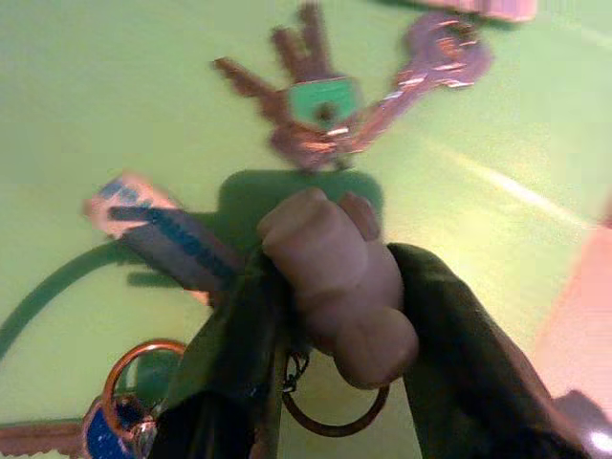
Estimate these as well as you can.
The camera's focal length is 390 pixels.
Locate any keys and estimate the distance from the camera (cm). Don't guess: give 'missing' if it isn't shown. (x=325, y=106), 12.0 cm
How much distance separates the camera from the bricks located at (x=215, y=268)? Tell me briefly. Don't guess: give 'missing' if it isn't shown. missing
